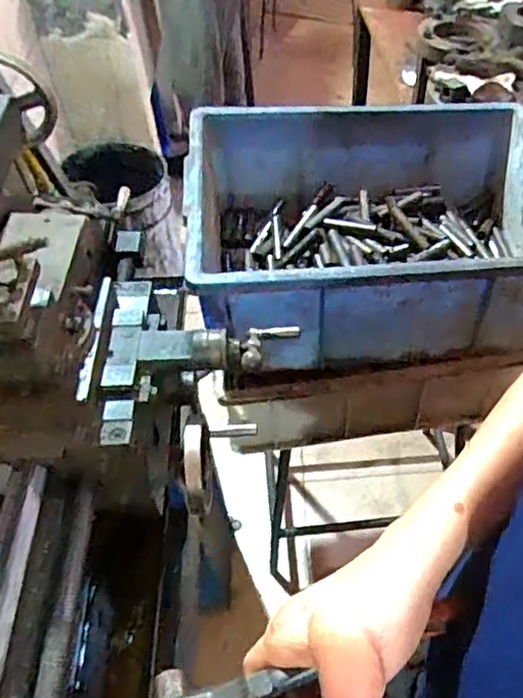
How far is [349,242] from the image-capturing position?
2.787 ft

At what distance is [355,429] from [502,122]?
0.519 m

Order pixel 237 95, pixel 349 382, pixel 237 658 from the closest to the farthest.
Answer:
1. pixel 349 382
2. pixel 237 658
3. pixel 237 95

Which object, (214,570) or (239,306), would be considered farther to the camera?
(214,570)

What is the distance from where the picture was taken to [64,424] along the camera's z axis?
1.790 feet

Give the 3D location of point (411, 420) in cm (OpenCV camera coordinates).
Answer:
(23.5, 11.1, 89.8)

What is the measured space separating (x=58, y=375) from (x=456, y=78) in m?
0.843

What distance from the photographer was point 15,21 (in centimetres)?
164.2

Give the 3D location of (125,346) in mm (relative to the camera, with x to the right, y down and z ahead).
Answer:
(-119, -1, 598)

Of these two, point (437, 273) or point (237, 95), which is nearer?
point (437, 273)

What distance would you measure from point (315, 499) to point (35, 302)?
1129mm

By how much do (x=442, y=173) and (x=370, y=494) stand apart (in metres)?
0.885

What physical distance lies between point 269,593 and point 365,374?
79.5cm

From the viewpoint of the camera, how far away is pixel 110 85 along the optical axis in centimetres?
186.1

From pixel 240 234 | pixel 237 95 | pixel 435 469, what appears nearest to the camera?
pixel 240 234

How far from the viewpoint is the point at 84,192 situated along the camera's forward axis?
5.379 ft

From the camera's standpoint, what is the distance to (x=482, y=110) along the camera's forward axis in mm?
900

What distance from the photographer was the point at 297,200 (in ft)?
3.280

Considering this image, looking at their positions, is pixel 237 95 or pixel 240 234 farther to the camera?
pixel 237 95

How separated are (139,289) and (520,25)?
117.6 cm

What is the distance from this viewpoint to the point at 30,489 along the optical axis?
533 mm

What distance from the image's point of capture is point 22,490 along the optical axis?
0.530 m

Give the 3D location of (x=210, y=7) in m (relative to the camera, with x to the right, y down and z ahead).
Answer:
(-0.128, -1.028, 1.948)
